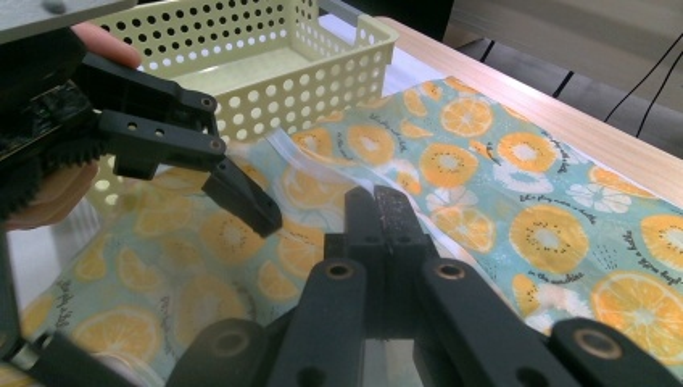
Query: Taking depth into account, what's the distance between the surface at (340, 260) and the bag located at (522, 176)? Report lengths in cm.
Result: 25.8
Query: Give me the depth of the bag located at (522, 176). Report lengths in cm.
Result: 28.4
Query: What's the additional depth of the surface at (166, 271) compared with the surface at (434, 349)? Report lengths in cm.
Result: 14.6
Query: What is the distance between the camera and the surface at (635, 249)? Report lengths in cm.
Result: 23.0
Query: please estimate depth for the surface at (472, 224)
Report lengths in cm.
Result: 26.1
